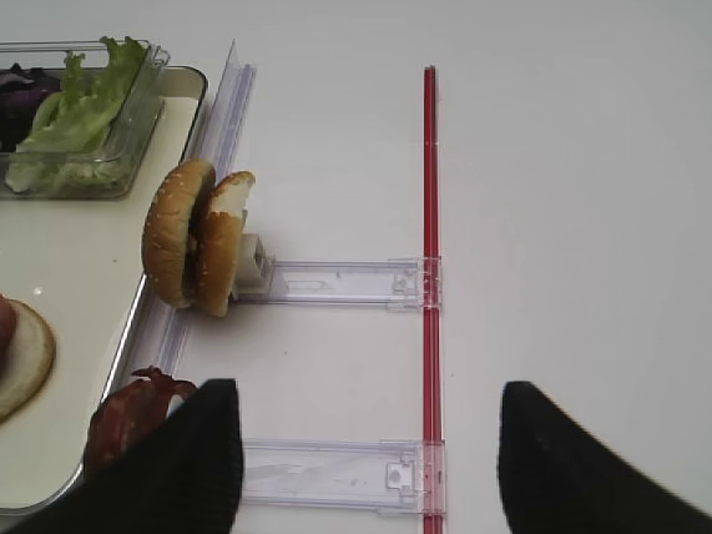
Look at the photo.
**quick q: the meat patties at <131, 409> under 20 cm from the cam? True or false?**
False

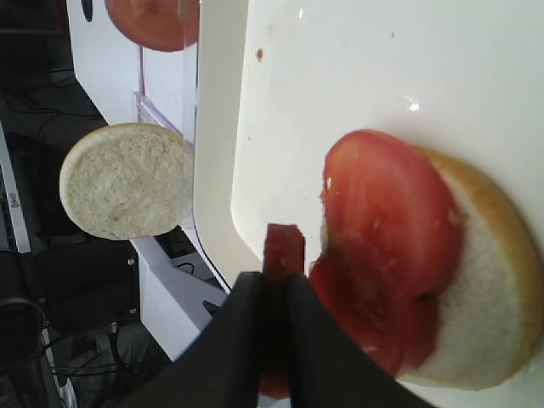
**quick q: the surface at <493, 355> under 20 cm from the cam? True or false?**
True

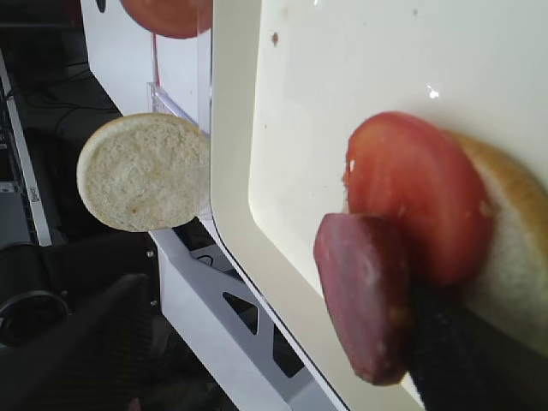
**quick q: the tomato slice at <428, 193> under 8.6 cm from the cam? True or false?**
False

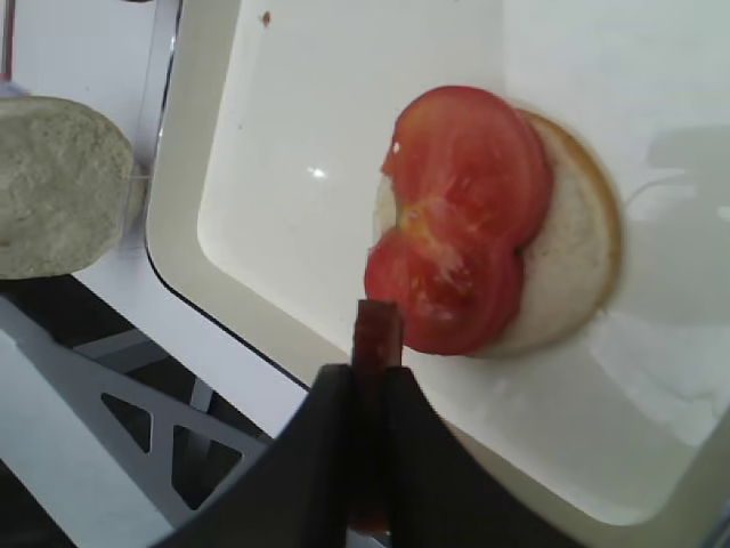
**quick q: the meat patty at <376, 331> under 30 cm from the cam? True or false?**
True

